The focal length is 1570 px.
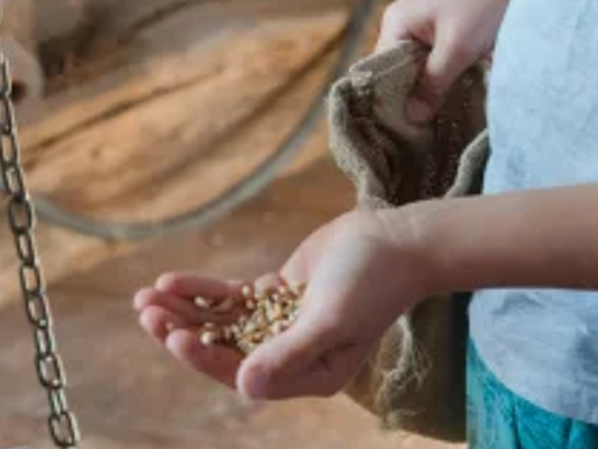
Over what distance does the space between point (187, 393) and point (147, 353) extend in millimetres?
97

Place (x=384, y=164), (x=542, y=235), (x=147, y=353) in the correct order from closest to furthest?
1. (x=542, y=235)
2. (x=384, y=164)
3. (x=147, y=353)

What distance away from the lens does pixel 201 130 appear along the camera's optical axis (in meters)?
2.28

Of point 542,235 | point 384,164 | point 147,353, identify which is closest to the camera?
point 542,235

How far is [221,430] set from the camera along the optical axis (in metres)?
2.05

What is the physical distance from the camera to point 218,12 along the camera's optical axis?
7.44 feet

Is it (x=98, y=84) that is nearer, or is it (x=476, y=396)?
(x=476, y=396)

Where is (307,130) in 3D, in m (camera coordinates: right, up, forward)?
(0.01, 0.13, 2.18)

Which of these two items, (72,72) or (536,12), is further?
(72,72)

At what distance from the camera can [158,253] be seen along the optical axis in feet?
7.50

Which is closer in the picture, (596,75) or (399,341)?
(596,75)

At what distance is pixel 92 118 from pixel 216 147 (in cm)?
19

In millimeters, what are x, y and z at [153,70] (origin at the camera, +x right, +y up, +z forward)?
(-205, 217, 2214)

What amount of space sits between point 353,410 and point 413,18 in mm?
952

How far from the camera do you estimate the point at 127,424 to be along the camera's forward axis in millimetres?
2066

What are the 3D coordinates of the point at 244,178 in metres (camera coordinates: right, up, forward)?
(-0.08, 0.06, 2.25)

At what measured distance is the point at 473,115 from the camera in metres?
1.20

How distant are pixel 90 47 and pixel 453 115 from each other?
1.13 meters

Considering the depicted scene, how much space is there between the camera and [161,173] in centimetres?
228

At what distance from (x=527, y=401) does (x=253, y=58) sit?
1.26m

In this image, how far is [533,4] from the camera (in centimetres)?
97

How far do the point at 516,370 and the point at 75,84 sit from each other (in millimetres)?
1262

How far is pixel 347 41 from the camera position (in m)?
2.15
